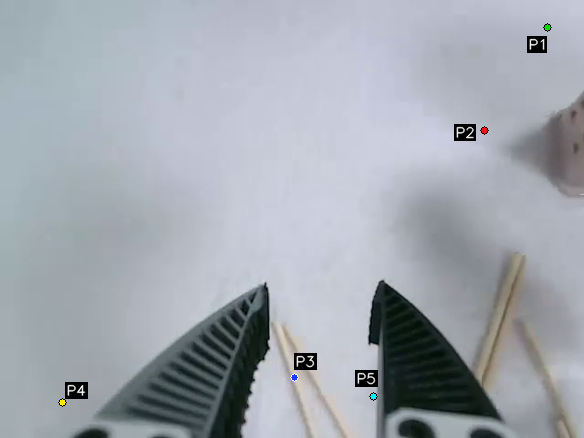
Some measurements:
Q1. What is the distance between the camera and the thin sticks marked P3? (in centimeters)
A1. About 28.6 centimetres

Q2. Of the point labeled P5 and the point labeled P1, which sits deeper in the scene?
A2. The point labeled P1

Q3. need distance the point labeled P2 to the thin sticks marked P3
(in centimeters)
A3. About 22.4 centimetres

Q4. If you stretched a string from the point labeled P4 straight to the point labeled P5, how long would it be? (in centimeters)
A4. About 22.3 centimetres

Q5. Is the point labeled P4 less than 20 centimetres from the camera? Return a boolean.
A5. False

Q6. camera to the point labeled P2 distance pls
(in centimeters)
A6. About 30.6 centimetres

